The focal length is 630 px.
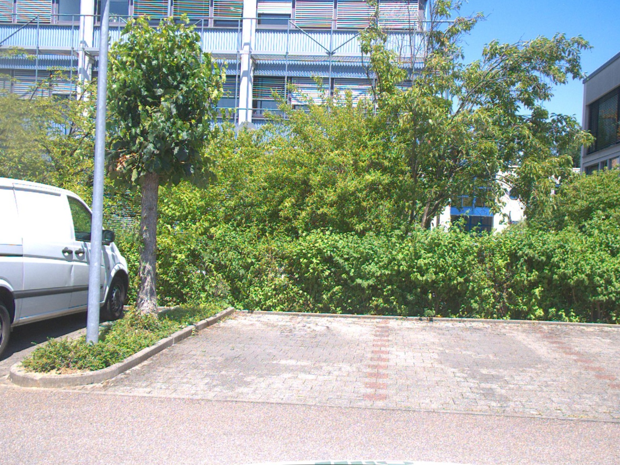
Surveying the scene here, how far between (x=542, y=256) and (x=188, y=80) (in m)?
6.06

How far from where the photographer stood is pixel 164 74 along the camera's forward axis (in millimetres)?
7936

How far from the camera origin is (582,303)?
10161mm

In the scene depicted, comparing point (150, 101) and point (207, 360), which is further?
point (150, 101)

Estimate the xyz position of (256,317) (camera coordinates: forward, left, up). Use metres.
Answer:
(10.14, 0.86, -1.32)

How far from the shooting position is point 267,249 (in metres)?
10.9

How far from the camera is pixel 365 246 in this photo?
10422mm

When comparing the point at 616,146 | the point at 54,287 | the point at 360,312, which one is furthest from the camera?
the point at 616,146

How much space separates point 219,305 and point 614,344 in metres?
5.97

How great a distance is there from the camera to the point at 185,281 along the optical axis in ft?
36.0

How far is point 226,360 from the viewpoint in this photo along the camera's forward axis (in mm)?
6881

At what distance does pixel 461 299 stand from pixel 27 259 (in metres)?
6.73

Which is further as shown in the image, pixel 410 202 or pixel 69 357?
pixel 410 202

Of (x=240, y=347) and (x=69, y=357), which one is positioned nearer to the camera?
(x=69, y=357)

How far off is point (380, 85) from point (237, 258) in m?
4.63

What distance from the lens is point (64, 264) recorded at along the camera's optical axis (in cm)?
793

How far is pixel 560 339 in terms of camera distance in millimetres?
8532

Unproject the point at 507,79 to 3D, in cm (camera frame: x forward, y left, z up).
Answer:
(1301, -415, 307)

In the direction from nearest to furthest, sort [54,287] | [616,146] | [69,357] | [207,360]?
[69,357] → [207,360] → [54,287] → [616,146]

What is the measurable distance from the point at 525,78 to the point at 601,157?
20.6m

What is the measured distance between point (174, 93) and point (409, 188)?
5169mm

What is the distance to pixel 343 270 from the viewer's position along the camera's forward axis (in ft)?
34.8

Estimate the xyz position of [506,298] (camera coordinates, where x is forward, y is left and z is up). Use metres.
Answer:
(10.47, -3.32, -1.07)
